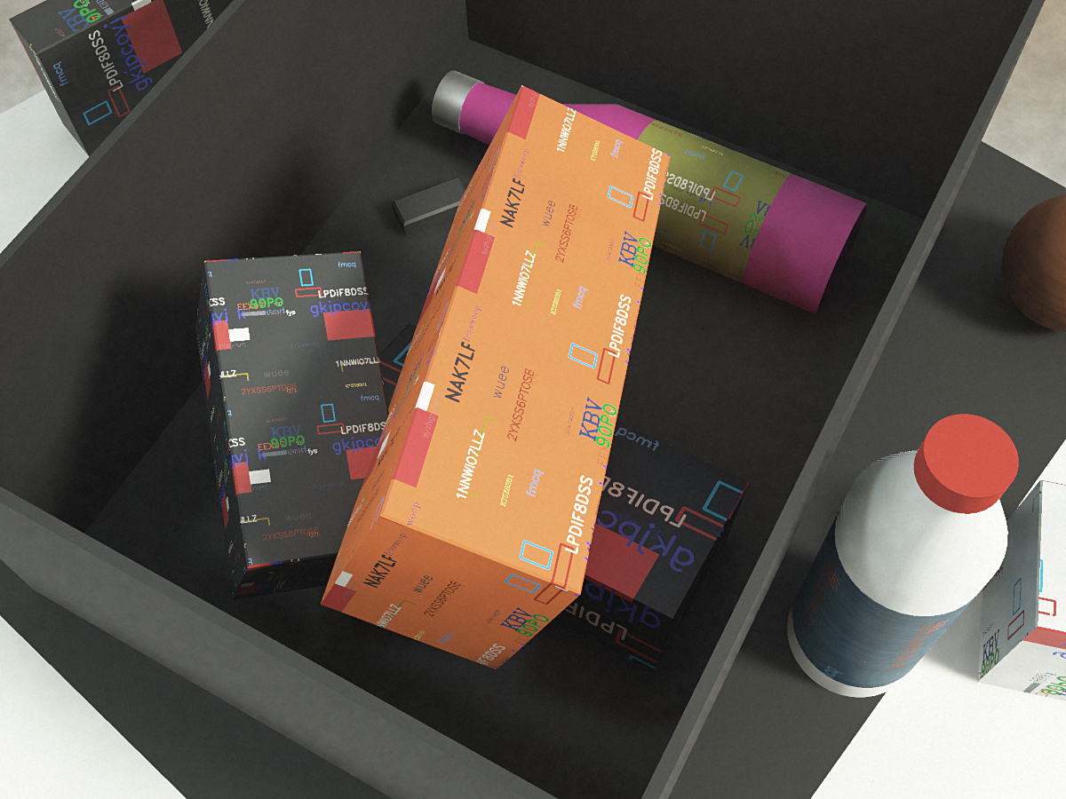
The box at (x=288, y=410) and the block at (x=428, y=206) sit about 22.9 cm from each other.
The camera is separated from the block at (x=428, y=206) by 65.7 cm.
The distance of the bottle at (x=708, y=199) from the spot at (x=1057, y=774) is about 30.3 cm.
Comparing the bottle at (x=708, y=199) and the box at (x=288, y=410), the more distant object is the bottle.
Looking through the camera, the spot at (x=24, y=83) is about 186.7 cm away.
Along the optical axis, the spot at (x=27, y=86) lies beyond the spot at (x=537, y=591) by 147.3 cm.
The spot at (x=820, y=521) lies at roughly 58.0 cm from the camera.
